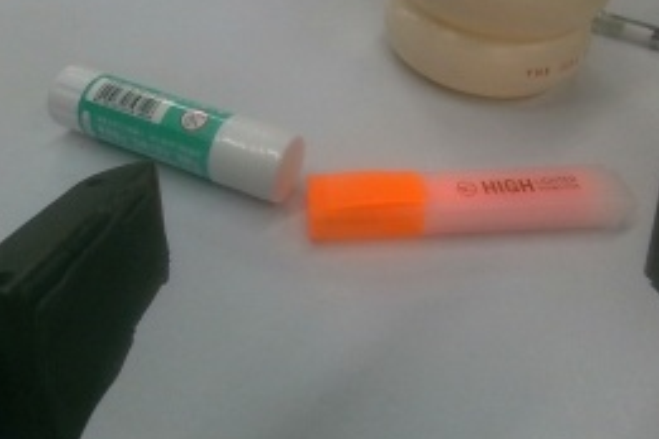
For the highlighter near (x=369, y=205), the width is 2.1 cm.
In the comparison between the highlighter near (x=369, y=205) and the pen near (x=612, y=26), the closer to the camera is the highlighter.
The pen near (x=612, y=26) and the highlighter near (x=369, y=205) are 21.1 cm apart.
